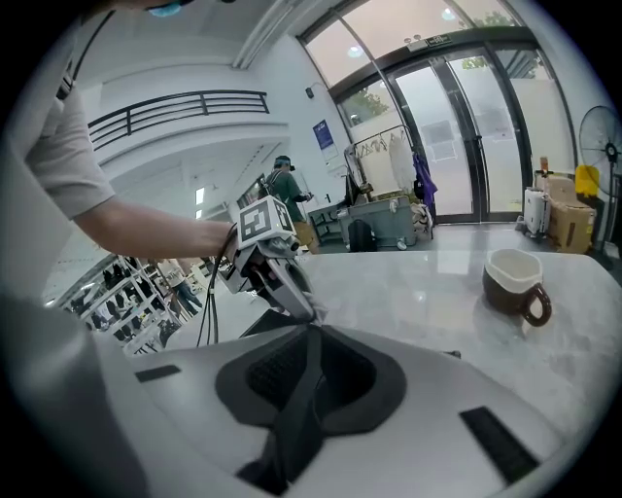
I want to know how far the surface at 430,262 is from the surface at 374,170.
2.31 meters

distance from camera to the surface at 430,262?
0.29 meters

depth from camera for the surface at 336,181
2.37 meters

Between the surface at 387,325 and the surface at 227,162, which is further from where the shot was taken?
the surface at 227,162

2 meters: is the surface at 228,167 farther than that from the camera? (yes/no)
yes

